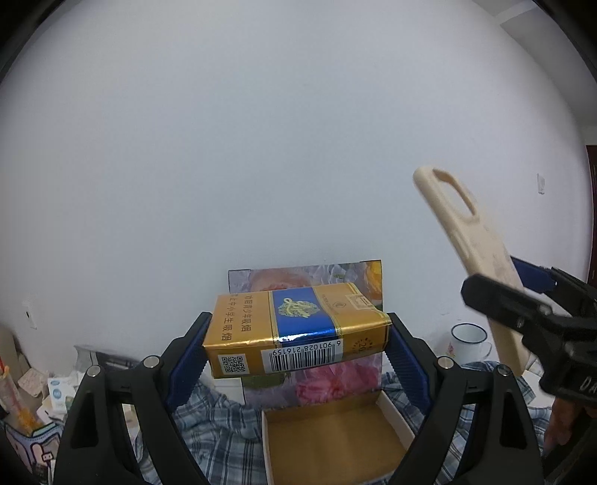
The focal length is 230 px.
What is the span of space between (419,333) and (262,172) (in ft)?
1.776

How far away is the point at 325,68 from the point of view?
0.379m

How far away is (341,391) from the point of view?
41.4cm

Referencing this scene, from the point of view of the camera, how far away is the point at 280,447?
29.0 cm

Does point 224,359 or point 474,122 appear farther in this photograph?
point 474,122

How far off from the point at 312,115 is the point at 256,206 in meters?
0.214

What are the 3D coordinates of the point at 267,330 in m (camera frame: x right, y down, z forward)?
(-0.013, 0.034, 0.093)

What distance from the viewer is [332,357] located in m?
0.094

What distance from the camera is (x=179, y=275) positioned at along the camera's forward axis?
41.0 centimetres

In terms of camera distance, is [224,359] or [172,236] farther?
[172,236]

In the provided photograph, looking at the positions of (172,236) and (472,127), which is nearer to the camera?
(172,236)

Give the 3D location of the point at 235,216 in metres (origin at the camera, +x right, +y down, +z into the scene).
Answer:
(-0.117, -0.065, 0.410)

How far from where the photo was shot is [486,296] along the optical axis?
0.270 feet

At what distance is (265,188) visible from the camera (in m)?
0.409

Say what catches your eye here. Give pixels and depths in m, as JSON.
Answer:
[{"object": "blue plaid cloth", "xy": [209, 429], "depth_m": 0.310}, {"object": "flower painting", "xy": [328, 384], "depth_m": 0.413}, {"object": "open cardboard box", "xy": [336, 437], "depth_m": 0.311}, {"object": "white enamel mug", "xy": [468, 341], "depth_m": 0.404}]

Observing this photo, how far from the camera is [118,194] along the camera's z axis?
365 millimetres

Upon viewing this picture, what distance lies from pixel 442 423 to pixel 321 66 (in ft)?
1.847

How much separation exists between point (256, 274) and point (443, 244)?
0.441 metres
